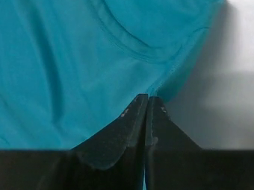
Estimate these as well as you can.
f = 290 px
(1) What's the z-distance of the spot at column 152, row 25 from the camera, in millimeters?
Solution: 206 millimeters
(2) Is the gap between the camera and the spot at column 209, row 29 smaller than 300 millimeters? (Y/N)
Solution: Y
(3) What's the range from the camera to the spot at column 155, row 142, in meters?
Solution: 0.088 meters
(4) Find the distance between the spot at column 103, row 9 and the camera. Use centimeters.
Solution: 22.9 centimeters
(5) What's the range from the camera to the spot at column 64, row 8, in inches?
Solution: 10.1 inches
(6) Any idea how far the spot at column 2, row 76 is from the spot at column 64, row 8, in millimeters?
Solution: 123 millimeters
